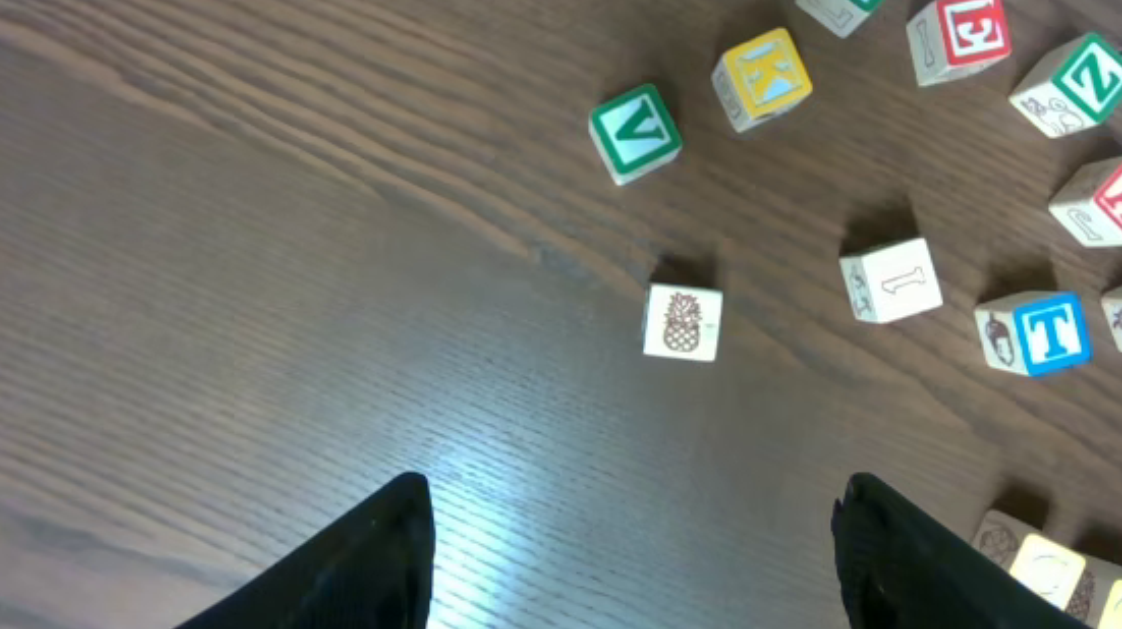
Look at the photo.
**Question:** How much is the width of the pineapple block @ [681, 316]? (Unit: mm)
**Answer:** 31 mm

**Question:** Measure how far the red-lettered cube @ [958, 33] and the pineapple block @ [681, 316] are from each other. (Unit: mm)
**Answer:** 170 mm

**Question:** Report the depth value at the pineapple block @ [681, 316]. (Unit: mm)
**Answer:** 275 mm

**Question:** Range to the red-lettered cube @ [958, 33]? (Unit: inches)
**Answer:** 11.1 in

